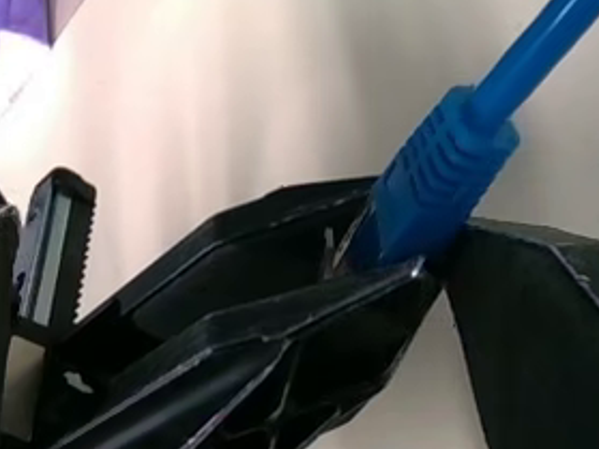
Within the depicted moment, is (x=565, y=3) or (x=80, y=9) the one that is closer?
(x=565, y=3)

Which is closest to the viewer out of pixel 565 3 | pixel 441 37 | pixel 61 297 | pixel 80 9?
pixel 565 3

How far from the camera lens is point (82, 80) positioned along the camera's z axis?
38.1 cm

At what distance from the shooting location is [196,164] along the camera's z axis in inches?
11.37

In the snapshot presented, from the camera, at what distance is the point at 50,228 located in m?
0.168

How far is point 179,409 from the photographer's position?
10.5 centimetres

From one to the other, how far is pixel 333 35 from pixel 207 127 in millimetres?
64

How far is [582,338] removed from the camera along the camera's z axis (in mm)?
79

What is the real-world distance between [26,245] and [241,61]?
0.128 m

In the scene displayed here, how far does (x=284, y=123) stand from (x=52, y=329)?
0.114 meters

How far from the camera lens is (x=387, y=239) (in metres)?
0.109

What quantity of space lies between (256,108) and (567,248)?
7.39 inches

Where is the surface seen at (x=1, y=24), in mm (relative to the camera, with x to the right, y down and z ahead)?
(-149, -100, 404)

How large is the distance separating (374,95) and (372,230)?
118 mm

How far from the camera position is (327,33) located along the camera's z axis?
0.246 metres

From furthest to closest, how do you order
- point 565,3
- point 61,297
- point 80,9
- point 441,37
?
point 80,9, point 441,37, point 61,297, point 565,3

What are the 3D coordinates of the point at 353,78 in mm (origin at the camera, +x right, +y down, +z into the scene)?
(14, -40, 235)

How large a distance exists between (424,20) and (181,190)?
11.1cm

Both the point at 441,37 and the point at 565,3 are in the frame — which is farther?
the point at 441,37

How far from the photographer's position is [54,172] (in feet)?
0.574

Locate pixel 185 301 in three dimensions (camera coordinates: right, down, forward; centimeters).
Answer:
(-2.2, 1.4, 15.8)

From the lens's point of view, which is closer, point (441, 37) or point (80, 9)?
point (441, 37)

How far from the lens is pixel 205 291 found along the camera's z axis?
0.156 meters
